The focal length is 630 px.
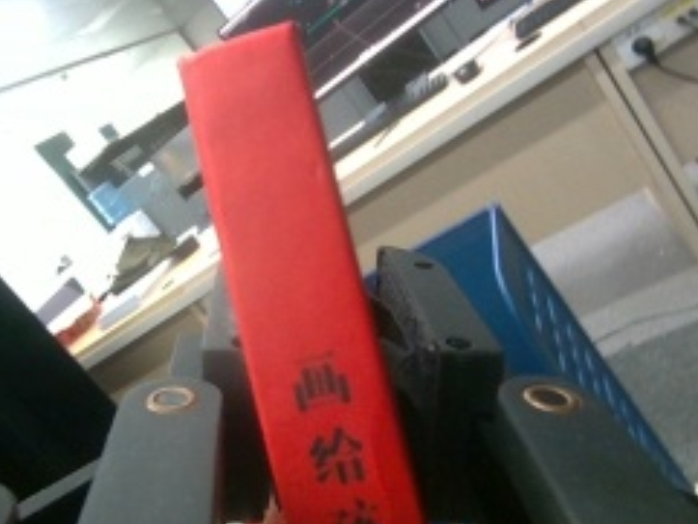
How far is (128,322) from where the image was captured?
1808mm

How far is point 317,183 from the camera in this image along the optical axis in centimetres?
6.9

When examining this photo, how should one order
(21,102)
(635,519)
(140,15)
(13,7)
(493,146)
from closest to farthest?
1. (635,519)
2. (493,146)
3. (13,7)
4. (21,102)
5. (140,15)

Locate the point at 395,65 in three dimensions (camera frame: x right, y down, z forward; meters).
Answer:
(0.133, -0.590, 1.910)

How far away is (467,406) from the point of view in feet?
0.249

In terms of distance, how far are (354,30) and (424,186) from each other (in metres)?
0.553

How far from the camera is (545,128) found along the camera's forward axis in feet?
4.785

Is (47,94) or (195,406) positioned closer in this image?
(195,406)

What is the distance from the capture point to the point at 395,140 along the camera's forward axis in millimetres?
1561

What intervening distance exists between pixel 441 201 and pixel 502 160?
0.544ft

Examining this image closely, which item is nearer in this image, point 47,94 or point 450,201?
point 450,201

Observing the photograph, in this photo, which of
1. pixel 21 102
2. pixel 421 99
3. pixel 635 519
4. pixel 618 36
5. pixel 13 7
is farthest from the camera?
pixel 21 102

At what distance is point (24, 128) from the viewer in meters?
4.297

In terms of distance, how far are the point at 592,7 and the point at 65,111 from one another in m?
4.233

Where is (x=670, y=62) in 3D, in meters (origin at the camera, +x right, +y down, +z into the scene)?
(0.641, -0.404, 1.356)

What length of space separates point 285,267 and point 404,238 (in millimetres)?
1557

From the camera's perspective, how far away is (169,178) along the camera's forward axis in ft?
16.052

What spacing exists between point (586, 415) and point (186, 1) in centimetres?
550.1

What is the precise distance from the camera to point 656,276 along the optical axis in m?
1.762

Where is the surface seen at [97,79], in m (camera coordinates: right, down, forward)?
(-2.051, -1.490, 4.887)

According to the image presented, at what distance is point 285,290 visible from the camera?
0.225 feet
